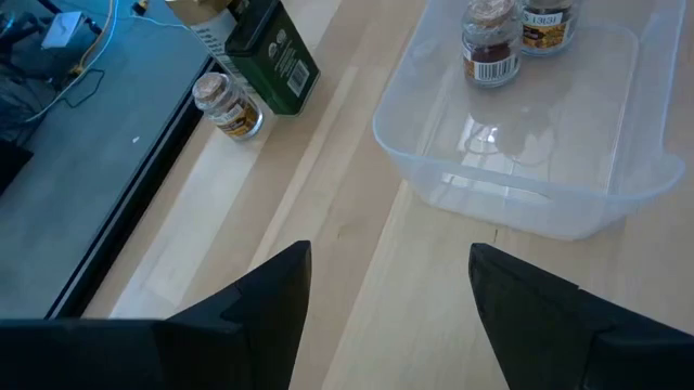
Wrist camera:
Would the gripper's fingertips be short of the small jar near (550, 15) after a 10 in push forward?
Answer: nope
If the goal is clearance from the small jar near (550, 15), is the correct sideways move for the gripper right or left?
Answer: left
Is the spice jar near (492, 27) right or left of the gripper's fingertips from this viewpoint?
Answer: right
